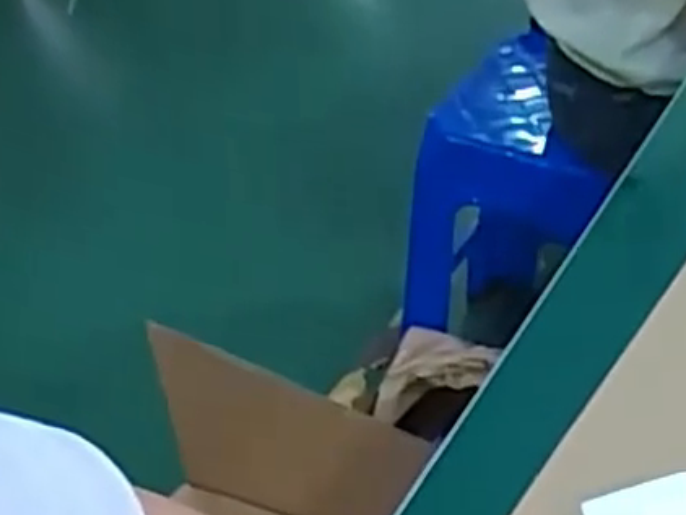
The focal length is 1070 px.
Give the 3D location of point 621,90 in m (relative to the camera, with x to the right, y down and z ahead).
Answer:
(0.266, -0.160, 1.014)

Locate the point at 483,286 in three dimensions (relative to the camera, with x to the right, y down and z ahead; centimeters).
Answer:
(21.1, 4.4, 159.2)

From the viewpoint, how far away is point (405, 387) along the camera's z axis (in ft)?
3.81

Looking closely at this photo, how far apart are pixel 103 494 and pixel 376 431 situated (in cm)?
54.1

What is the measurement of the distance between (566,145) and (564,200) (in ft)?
0.19

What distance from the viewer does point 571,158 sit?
1069mm

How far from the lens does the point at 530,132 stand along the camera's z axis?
1.18 m

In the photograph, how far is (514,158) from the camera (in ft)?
3.73

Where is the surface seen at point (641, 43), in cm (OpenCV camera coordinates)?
(27.5, -19.8, 98.1)

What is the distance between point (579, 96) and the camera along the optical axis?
1.07 metres

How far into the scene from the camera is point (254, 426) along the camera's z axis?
2.794 ft

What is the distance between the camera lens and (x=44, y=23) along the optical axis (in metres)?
2.82

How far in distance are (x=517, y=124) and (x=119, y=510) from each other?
0.96 meters

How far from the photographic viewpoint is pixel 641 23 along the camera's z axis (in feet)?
3.16

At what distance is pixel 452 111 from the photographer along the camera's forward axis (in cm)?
115.2
